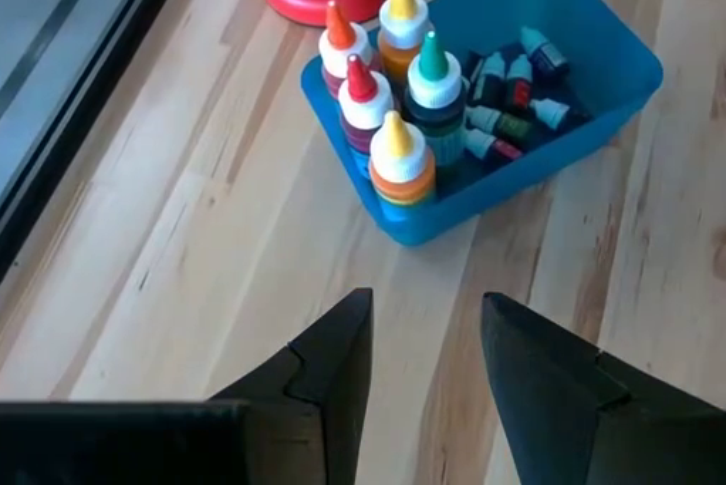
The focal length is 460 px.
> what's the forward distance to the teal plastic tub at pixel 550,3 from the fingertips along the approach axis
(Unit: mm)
Close to 255 millimeters.
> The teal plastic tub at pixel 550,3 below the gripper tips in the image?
No.
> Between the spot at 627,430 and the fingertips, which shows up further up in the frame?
In the frame, the fingertips appear further up.
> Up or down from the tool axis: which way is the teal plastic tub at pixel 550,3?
It's up.
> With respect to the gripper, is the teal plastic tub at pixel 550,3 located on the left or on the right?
Going by the photo, right.
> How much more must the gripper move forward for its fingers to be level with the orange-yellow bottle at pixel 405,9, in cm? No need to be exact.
Around 17 centimeters forward.
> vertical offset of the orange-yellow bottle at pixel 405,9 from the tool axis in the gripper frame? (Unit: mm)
Move the gripper 84 millimeters up.
